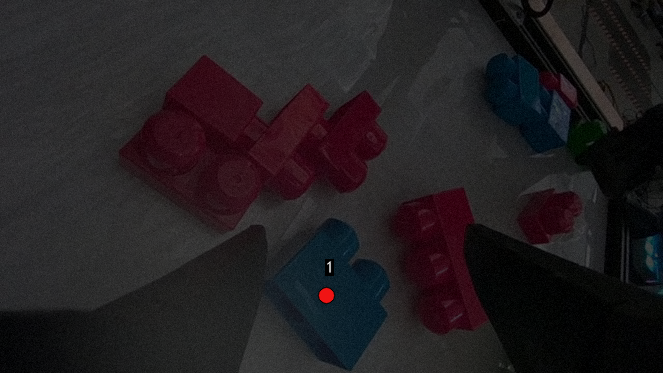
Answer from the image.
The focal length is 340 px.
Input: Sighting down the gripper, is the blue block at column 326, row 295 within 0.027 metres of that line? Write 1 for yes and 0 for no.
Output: 0
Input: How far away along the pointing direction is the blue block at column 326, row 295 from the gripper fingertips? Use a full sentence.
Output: The gripper's remaining advance to be level with the blue block at column 326, row 295 is 0.05 metres.
